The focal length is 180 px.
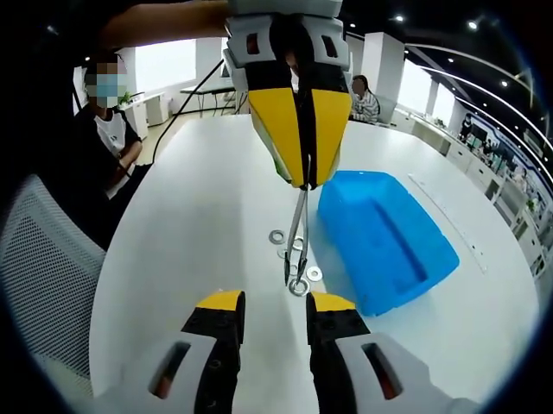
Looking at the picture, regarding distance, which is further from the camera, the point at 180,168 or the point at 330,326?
the point at 180,168

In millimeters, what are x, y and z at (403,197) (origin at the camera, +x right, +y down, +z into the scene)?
(172, -18, 204)

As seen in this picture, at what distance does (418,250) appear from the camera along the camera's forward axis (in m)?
0.175

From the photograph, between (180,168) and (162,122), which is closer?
(180,168)

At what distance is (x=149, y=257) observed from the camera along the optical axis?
0.162 metres

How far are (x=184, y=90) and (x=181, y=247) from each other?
2.780 feet

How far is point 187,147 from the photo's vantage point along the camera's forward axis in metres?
0.372

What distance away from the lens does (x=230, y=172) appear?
29.2cm

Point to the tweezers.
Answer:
[292,238]

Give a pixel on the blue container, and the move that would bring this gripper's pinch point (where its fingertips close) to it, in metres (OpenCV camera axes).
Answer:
(384, 237), offset (0.135, -0.027, 0.079)

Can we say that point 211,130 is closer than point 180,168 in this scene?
No

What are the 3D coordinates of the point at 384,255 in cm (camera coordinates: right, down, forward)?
(12.7, 5.3, 18.4)

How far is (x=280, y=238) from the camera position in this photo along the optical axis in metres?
0.199

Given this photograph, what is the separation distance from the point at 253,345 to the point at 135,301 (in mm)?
122

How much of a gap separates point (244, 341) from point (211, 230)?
127 mm

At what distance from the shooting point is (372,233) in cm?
21.0

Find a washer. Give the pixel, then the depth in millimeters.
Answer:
[299, 287], 158 millimeters

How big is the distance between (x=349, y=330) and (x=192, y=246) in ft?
0.564

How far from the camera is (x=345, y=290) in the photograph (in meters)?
0.156

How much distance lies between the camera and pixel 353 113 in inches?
72.71
